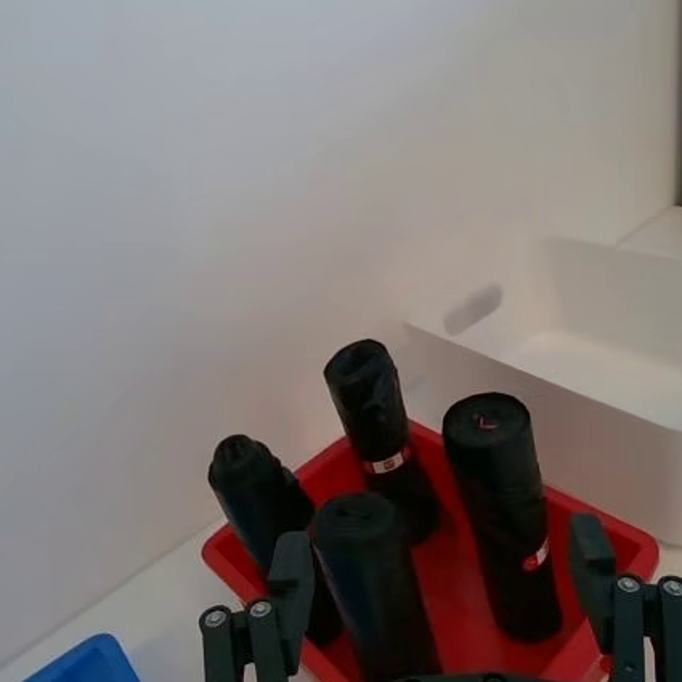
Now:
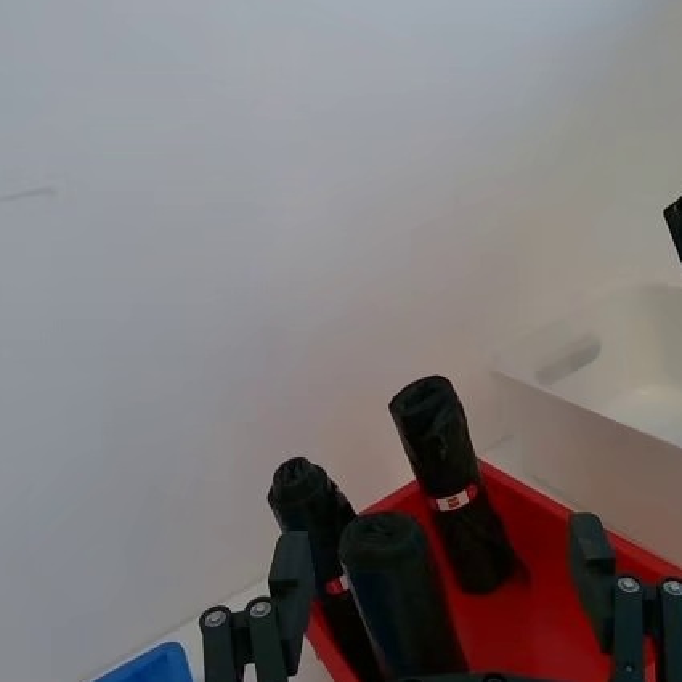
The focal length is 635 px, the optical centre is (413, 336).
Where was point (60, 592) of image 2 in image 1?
out of view
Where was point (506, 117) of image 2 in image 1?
[416, 61]
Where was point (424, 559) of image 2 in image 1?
[398, 538]
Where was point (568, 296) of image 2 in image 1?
[470, 245]
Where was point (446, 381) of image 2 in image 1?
[380, 345]
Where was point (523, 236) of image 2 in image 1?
[430, 186]
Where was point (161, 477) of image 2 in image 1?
[61, 456]
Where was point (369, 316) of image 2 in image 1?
[280, 272]
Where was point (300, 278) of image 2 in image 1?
[207, 233]
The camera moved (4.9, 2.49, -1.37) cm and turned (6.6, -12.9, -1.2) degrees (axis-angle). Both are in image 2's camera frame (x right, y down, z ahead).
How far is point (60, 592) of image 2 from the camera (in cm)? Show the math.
In image 1: out of view, so can't triangulate
Depth by eye ≈ 47.0 cm
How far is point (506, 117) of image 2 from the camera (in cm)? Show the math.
In image 1: (416, 61)
Lens distortion: small
Corrected for the turn = (416, 61) rotated by (-6.6, 12.9, 1.2) degrees = (564, 140)
Shift in x = 564 - 506 = 58 px
Pixels from centre = 564 - 413 = 151 px
Depth = (focal length · move right - pixels from centre · move ahead) / shift = (635 · 4.9 - 151 · (-1.37)) / 58 = (3111.5 - (-206.87)) / 58 = 3318.37 / 58 = 57.2 cm
